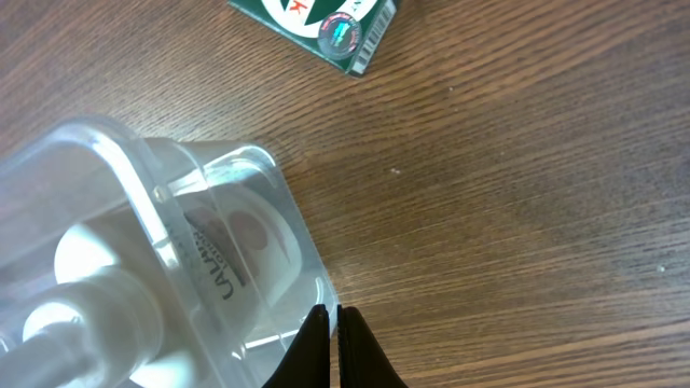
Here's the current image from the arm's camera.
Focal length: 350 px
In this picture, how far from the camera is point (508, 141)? 153 millimeters
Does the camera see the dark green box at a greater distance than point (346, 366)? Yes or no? yes
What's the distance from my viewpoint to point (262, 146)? 185 millimeters
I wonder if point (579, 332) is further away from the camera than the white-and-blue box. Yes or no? no white-and-blue box in this image
